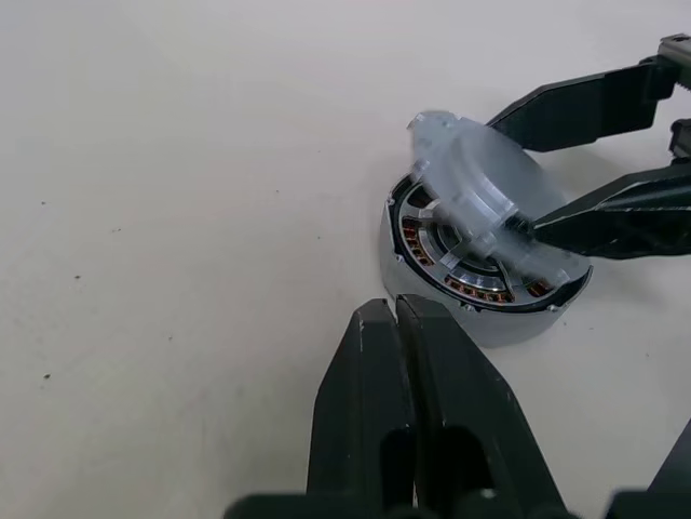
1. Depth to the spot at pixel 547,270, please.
140 millimetres
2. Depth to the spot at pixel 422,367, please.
69 millimetres
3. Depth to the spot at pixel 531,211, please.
139 millimetres
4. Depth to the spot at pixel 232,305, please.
144 millimetres
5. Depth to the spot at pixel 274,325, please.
141 millimetres
